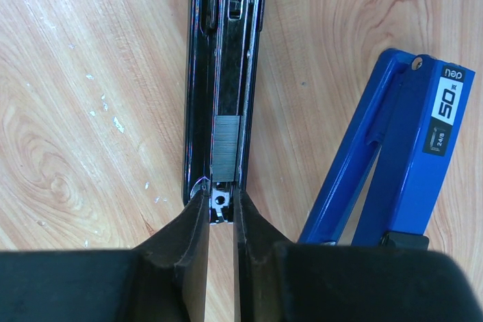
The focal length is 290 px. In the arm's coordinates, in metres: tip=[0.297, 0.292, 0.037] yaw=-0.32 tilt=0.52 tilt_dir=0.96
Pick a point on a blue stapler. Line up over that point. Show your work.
Blue stapler: pixel (406, 121)
Where the gripper would land: (202, 178)
Offset right in the picture ≈ 0.095 m
Offset up in the picture ≈ 0.038 m
Picture right, in the arm's axes = (cos(yaw), sin(yaw)) = (cos(-0.32), sin(-0.32)) = (0.949, -0.315)
Picture up, in the arm's axes = (-sin(yaw), cos(yaw)) = (0.315, 0.949)
Move = offset right * picture right + offset up * picture up = 0.095 * (0.949, -0.315) + 0.038 * (0.315, 0.949) = (0.102, 0.006) m
Target = tip + move = (0.297, 0.292) + (0.102, 0.006) = (0.399, 0.298) m
Distance to move = sqrt(0.102^2 + 0.006^2) = 0.102 m
Lined up to begin with (within 0.02 m)? 0.102 >= 0.02, so no
